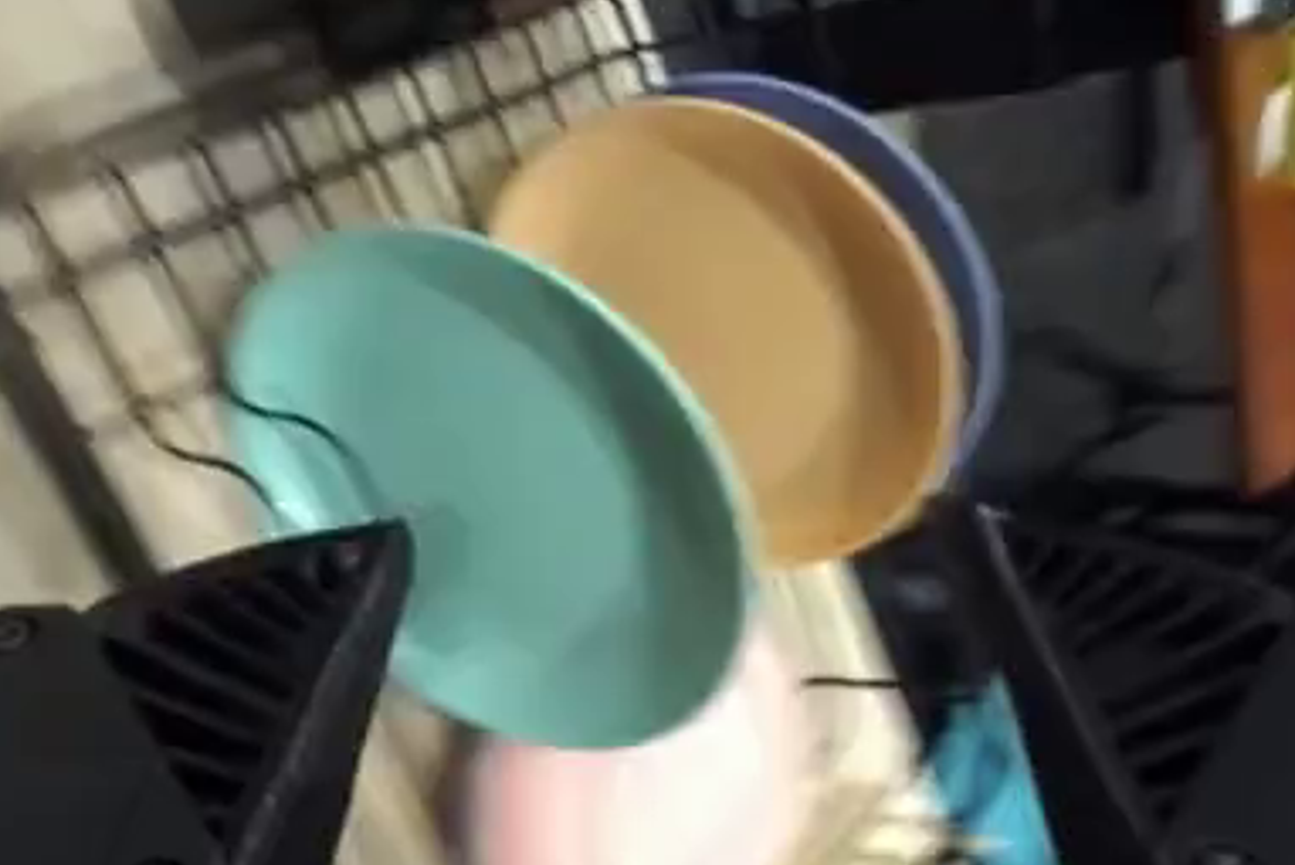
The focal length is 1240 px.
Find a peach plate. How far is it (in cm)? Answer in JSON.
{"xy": [747, 310], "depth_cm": 43.5}
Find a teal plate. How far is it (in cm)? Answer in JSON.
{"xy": [496, 479], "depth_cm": 35.8}
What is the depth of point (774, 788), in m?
0.521
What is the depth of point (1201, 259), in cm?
346.5
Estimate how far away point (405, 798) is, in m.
0.456
